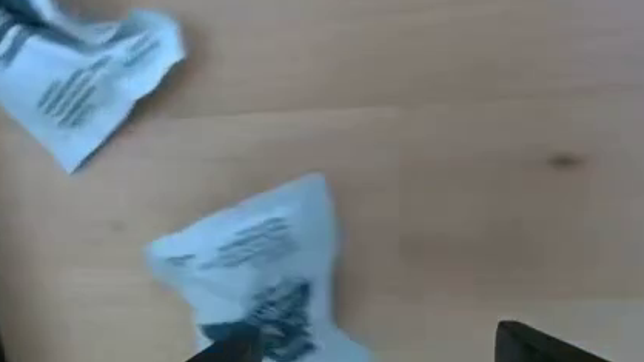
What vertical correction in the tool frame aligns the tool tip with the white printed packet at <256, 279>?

Looks like 1.3 centimeters up.

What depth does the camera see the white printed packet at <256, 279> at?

The depth is 10.9 centimeters.

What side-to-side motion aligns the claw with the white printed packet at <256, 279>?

Approximately 2.6 centimeters to the left.

